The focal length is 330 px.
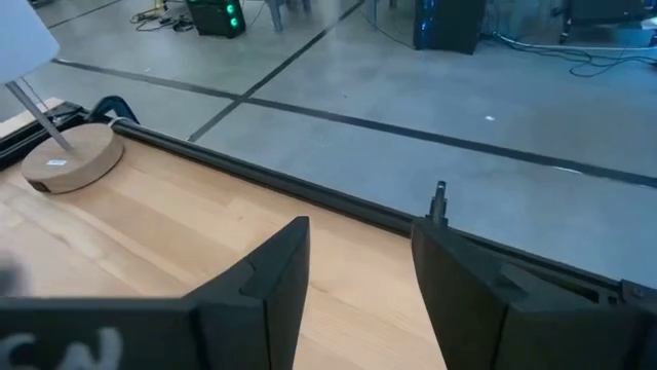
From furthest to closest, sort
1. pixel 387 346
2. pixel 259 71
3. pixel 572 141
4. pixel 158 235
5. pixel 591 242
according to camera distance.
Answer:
pixel 259 71, pixel 572 141, pixel 591 242, pixel 158 235, pixel 387 346

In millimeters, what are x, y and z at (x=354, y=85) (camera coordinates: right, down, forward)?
(199, -761, 2598)

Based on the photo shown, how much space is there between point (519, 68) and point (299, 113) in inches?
66.85

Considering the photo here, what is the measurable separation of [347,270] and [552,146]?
1942 millimetres

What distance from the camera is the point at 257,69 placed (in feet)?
9.887

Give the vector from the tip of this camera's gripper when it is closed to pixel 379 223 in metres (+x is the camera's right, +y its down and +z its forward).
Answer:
(0.053, 0.032, 0.315)

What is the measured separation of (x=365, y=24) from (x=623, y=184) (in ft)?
8.916

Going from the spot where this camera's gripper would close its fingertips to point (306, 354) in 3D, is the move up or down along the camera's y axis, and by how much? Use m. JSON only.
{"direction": "down", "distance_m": 0.148}

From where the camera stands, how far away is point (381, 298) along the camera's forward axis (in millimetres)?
358

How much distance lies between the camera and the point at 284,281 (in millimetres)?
72

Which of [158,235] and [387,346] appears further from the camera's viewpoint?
[158,235]

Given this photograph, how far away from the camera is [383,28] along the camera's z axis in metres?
3.359

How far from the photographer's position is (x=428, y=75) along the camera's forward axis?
2583 millimetres

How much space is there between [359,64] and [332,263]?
270.7cm

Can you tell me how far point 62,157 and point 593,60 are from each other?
3.204 meters

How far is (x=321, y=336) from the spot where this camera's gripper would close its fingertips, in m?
0.265

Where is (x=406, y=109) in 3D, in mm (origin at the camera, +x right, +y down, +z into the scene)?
(525, -508, 2282)

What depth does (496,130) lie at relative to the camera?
201.3 cm

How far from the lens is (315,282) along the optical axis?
0.381 metres

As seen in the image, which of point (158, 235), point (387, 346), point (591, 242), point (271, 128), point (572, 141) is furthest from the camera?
point (271, 128)

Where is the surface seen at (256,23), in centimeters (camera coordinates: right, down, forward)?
(-85.1, -187.2, 387.8)

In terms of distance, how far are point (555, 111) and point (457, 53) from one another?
100.3 cm

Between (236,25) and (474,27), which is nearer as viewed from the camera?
(474,27)

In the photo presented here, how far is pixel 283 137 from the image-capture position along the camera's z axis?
2217 millimetres

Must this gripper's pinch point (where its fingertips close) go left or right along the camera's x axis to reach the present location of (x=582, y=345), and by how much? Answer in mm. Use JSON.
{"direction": "right", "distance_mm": 23}

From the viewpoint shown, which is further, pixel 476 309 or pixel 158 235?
pixel 158 235

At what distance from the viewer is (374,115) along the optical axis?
227.6cm
